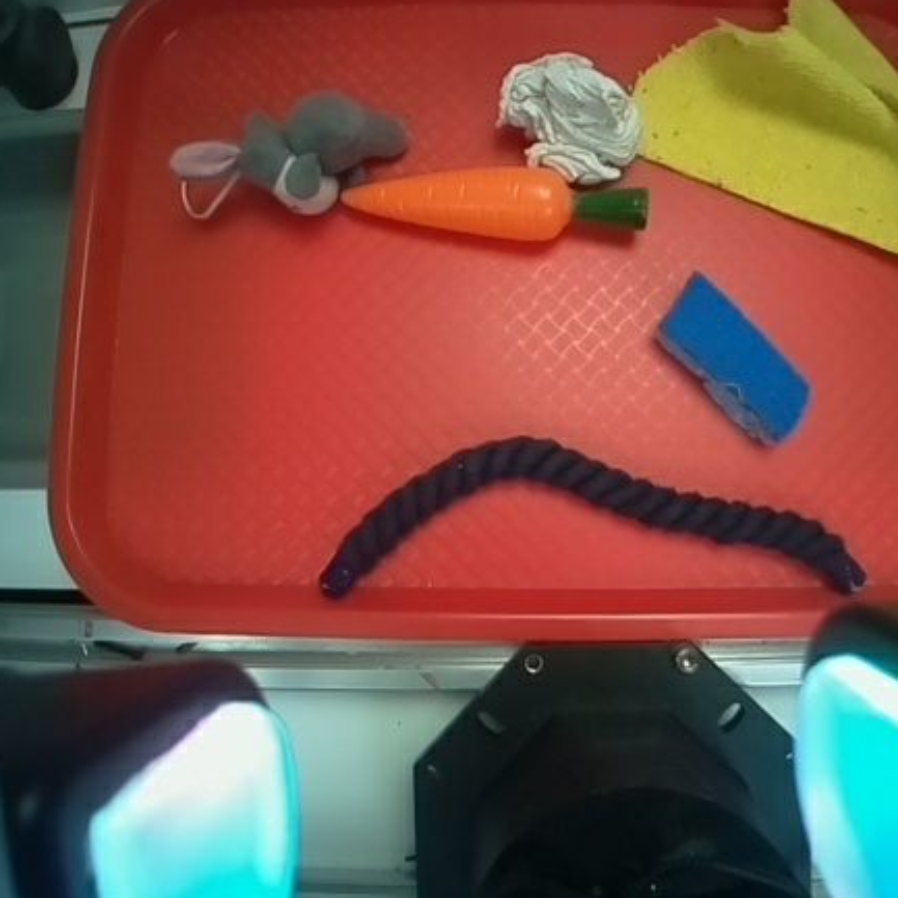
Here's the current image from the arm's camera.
- Give a pixel on the grey plush mouse, and its distance along the optical axis in millimetres.
- (293,150), 278 mm
- Locate the crumpled white rag and estimate the distance from the camera (millimetres).
- (571,115), 271 mm
- How wide is the blue sponge, so I know how far to open the claw? A rough figure will do. Tell me briefly.
- The blue sponge: about 33 mm.
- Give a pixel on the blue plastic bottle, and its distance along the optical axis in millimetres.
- I can't answer that: there isn't a blue plastic bottle in the photo.
- Is there an orange carrot in this image? Write 1 for yes and 0 for no.
- 1
